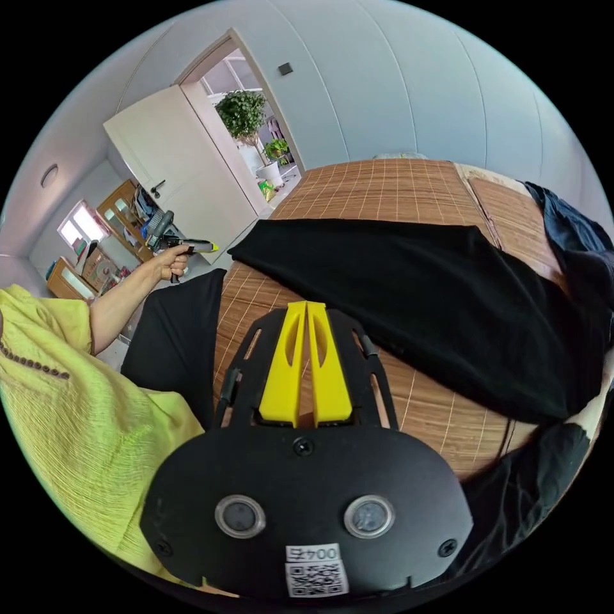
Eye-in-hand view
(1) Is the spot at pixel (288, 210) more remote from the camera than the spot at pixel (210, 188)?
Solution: no
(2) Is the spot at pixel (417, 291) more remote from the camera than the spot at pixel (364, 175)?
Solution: no
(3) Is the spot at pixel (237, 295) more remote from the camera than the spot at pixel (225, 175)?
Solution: no
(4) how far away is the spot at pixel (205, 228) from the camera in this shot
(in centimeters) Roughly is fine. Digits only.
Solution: 188
